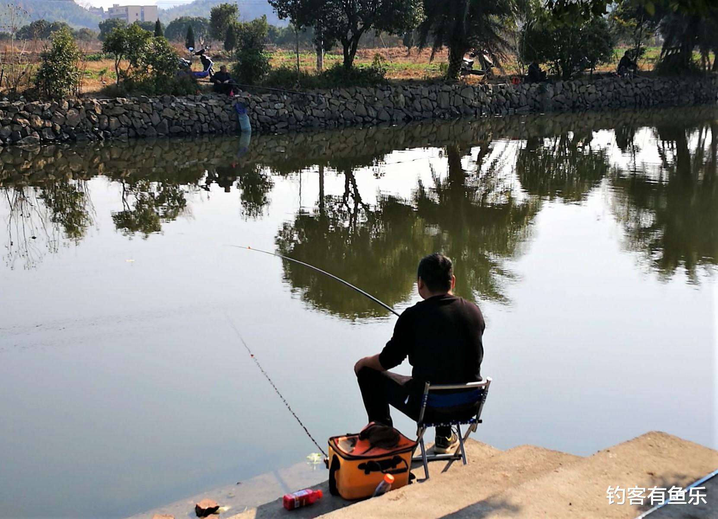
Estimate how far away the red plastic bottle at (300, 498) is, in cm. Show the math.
Edges: (282, 504), (322, 493)
Physical span ≈ 16.5 cm
Span in pixels = √((322 − 282)² + (504 − 493)²) = 41 px
Focal length ≈ 850 px
Depth = focal length × physical span / span in pixels = 850 × 16.5 / 41 = 342.1 cm
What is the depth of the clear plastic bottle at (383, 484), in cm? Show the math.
Edges: (389, 473), (374, 497)
Physical span ≈ 11.0 cm
Span in pixels = √((389 − 374)² + (497 − 473)²) = 28 px
Depth = focal length × physical span / span in pixels = 850 × 11.0 / 28 = 333.9 cm
